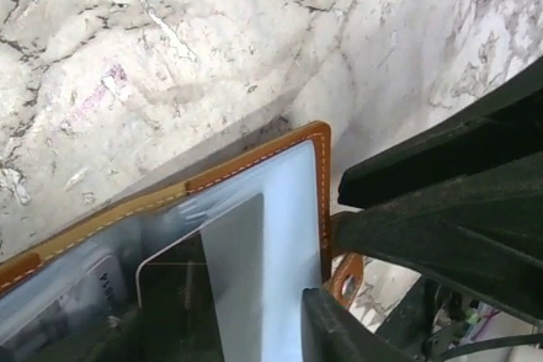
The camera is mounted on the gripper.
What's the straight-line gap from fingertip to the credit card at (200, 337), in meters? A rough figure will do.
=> 0.02
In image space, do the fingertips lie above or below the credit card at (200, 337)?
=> above
